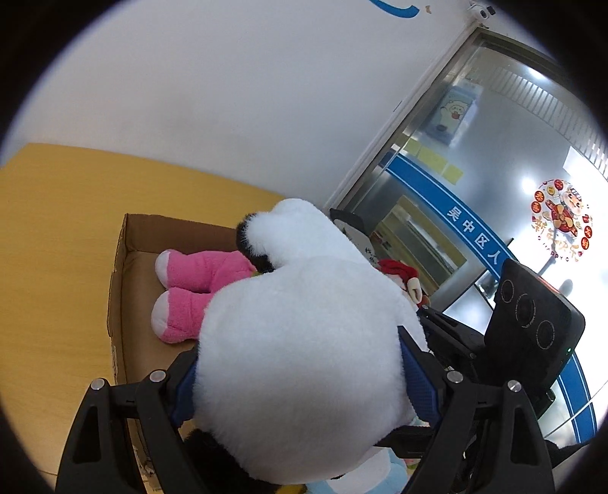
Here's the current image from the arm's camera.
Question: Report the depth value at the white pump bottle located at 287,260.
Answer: no white pump bottle in this image

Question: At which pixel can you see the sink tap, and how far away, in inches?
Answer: sink tap not found

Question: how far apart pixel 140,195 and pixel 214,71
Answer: roughly 15.6 inches

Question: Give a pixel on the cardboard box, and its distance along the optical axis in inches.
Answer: 118,304, 9.1 inches

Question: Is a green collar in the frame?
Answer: no

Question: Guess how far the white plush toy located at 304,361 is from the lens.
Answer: roughly 3.3 inches

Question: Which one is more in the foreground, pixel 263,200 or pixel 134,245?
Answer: pixel 134,245

